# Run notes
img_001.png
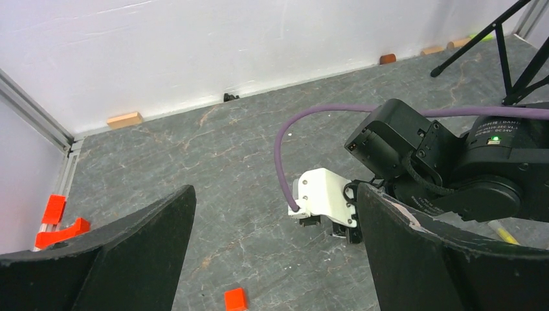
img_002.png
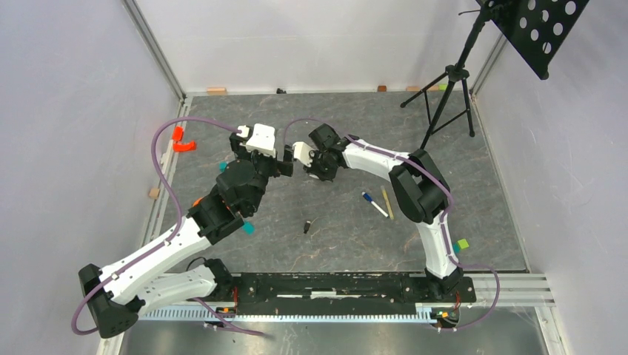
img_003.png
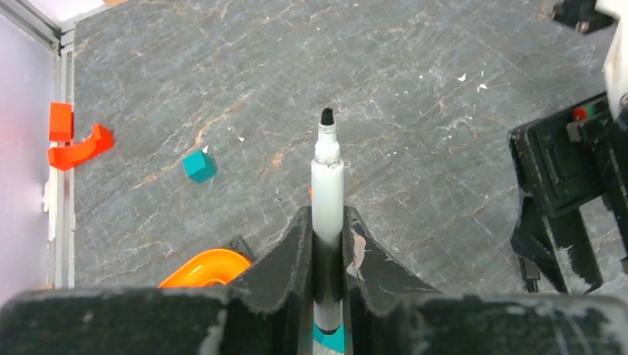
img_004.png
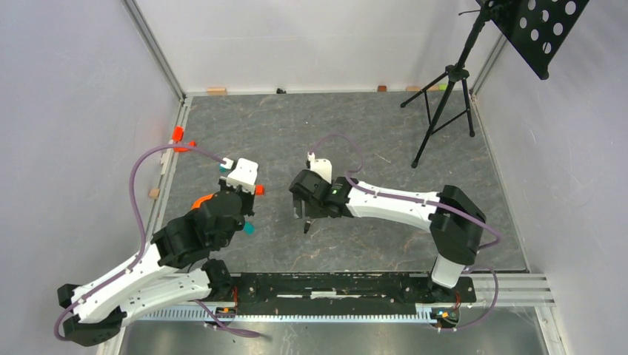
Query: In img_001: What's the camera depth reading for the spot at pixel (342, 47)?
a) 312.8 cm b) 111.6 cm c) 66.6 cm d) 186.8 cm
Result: c
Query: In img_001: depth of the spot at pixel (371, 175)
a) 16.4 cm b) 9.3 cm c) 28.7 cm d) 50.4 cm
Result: d
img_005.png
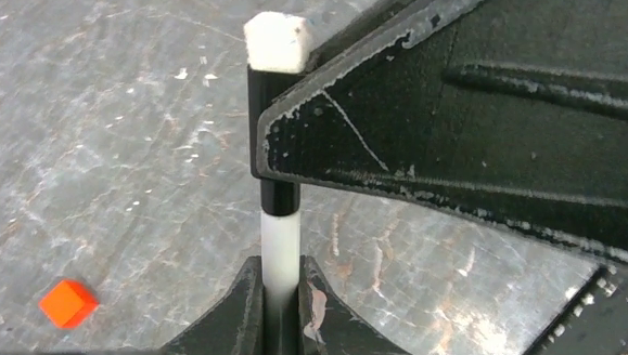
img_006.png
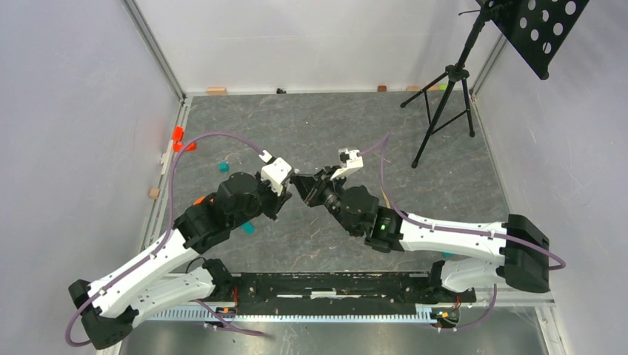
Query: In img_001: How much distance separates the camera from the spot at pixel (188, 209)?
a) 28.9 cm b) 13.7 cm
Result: b
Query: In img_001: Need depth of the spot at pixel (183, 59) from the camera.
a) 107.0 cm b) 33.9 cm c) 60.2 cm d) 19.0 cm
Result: c
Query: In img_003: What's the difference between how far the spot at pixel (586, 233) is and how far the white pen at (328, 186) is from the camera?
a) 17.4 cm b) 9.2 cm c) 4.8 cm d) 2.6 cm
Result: b
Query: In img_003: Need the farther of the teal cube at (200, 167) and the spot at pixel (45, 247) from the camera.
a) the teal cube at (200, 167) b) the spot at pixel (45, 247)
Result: b
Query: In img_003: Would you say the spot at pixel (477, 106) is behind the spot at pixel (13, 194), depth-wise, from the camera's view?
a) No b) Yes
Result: a
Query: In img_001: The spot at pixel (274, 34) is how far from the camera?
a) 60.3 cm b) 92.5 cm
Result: a
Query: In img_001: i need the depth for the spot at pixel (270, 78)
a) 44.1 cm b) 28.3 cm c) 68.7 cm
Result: c
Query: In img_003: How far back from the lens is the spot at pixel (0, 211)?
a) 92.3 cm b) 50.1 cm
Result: b
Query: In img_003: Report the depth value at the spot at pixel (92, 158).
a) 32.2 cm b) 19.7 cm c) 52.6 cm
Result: c
